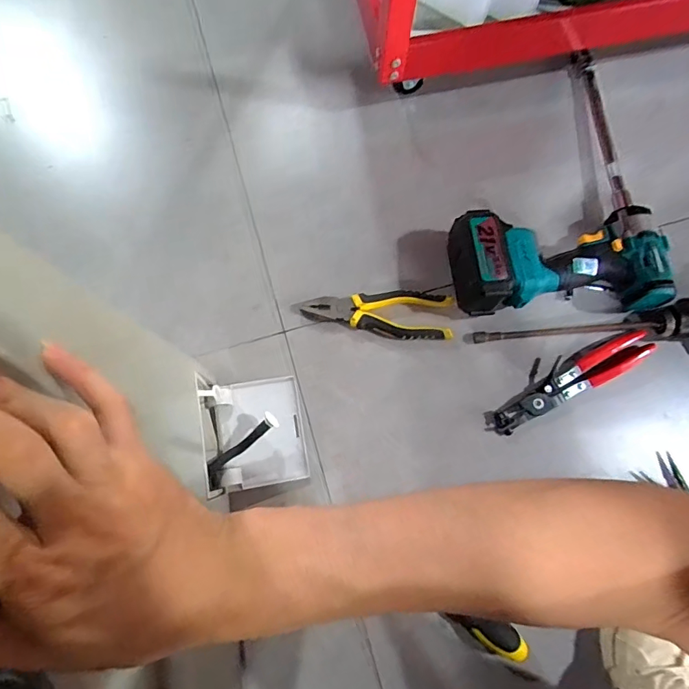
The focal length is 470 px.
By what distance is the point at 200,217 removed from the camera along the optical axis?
620 mm

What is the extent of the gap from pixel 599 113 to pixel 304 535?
2.023 feet

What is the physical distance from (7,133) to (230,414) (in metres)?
0.473

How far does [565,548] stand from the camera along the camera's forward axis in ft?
0.702

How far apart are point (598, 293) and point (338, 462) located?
36.0cm

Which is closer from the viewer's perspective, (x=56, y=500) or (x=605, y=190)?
(x=56, y=500)

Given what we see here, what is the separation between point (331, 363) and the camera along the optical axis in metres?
0.567

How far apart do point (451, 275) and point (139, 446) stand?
441 millimetres

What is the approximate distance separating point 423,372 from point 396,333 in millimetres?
56

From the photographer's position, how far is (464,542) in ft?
0.723

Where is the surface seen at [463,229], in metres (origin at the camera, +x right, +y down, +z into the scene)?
(0.134, -0.129, 0.530)

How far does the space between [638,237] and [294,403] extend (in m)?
0.414

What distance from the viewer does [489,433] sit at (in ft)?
1.769

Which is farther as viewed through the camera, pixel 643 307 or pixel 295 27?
pixel 295 27

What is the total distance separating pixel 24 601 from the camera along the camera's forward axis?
171mm

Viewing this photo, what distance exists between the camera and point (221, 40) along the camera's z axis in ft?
2.112

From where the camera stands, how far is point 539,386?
532mm

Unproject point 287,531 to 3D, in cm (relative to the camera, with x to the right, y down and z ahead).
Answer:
(-2.8, 9.0, 22.6)

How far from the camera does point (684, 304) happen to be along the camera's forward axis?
492mm

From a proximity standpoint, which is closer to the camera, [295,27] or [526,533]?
[526,533]

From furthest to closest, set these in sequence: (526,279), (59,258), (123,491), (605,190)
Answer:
(59,258) → (605,190) → (526,279) → (123,491)

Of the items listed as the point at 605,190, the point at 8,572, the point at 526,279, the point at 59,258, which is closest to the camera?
the point at 8,572

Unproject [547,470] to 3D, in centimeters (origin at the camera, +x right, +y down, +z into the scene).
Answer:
(22.4, 13.9, 52.0)
